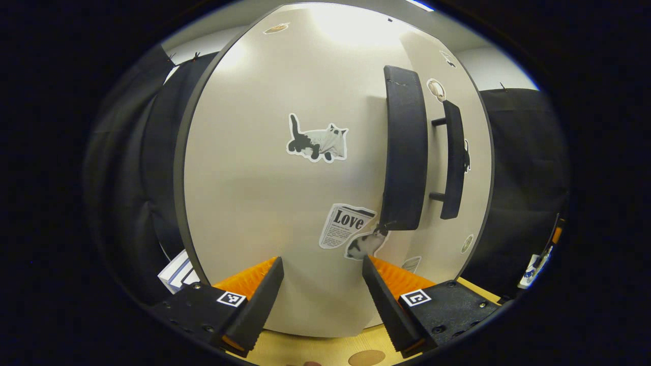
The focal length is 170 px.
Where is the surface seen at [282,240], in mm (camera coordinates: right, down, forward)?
(-42, 62, 151)

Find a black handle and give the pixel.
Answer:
[404, 148]

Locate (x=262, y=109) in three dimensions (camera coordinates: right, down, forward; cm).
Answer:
(-6.0, -8.4, 13.2)

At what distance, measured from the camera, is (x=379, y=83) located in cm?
14.4

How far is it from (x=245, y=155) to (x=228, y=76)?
0.116 meters

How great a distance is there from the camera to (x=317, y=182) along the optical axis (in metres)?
0.149

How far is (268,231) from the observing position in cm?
14.8

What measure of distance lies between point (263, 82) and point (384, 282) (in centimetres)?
23.1

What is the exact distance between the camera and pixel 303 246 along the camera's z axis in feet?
0.506

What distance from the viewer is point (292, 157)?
0.142 metres

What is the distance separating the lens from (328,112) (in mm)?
141

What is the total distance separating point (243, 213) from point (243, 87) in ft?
0.489

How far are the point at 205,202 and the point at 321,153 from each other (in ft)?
0.429

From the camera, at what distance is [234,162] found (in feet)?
0.443

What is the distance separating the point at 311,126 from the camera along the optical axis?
14.0 centimetres

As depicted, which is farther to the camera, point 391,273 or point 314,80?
point 314,80

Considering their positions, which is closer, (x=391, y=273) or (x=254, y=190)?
(x=391, y=273)
